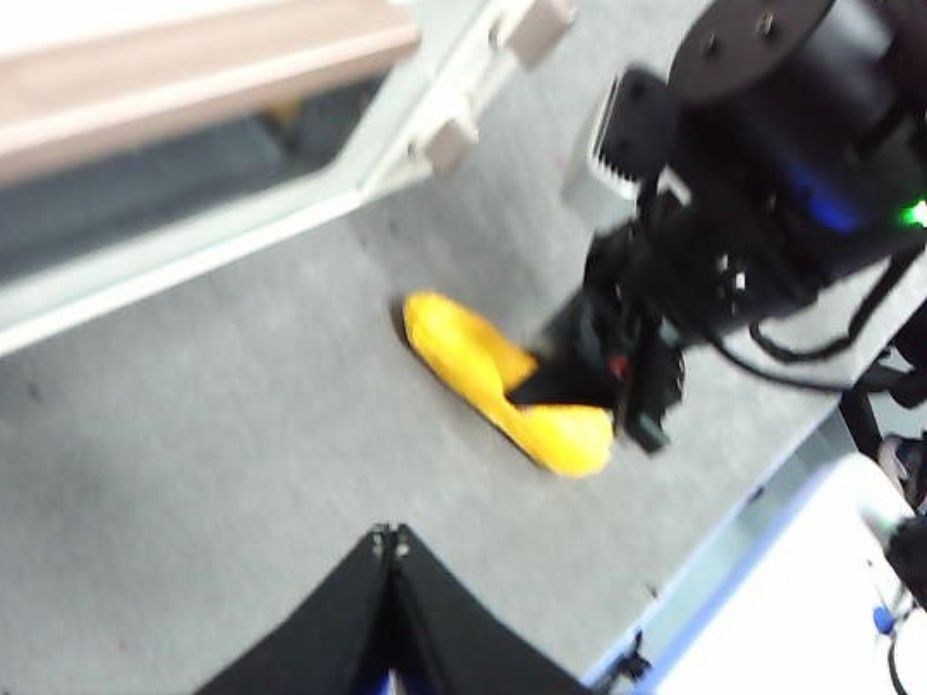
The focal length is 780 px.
Q: how far are the fingertips from the corn?
A. 11 inches
B. 19 inches
A
